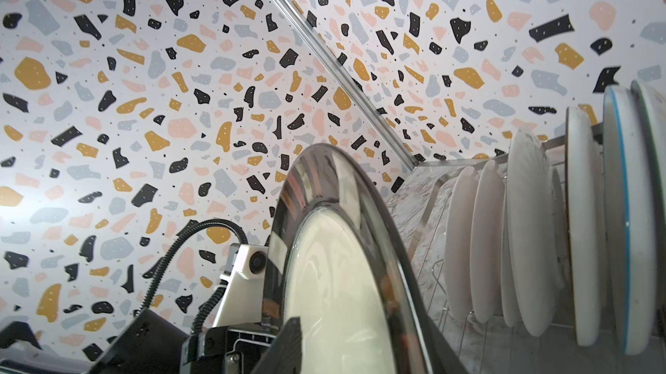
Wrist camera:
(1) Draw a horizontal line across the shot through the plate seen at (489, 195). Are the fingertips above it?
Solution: No.
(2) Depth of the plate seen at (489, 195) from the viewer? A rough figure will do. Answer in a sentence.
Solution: Looking through the camera, the plate seen at (489, 195) is about 275 mm away.
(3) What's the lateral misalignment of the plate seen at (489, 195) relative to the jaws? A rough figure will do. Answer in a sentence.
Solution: The lateral move that lines the hand up with the plate seen at (489, 195) is 139 mm to the right.
